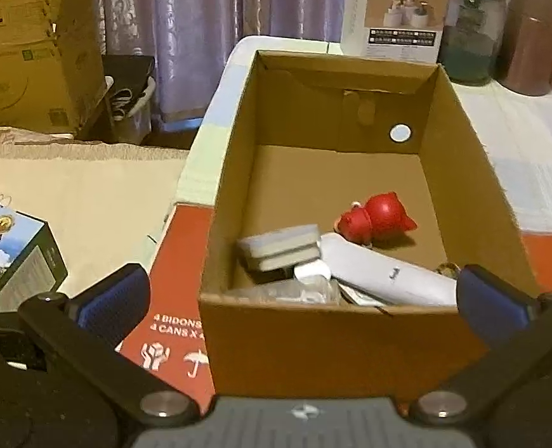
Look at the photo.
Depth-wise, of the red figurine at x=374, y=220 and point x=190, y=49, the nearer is the red figurine at x=374, y=220.
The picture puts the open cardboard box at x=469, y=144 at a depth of 40.2 cm.
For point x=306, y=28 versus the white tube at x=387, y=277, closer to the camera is the white tube at x=387, y=277.
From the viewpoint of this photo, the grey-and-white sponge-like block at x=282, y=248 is 39.4 cm away.
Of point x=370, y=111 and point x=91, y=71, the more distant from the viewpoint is point x=91, y=71.
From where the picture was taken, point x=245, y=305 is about 26.1 cm away.
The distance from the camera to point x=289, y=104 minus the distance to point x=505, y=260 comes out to 22.0 cm.
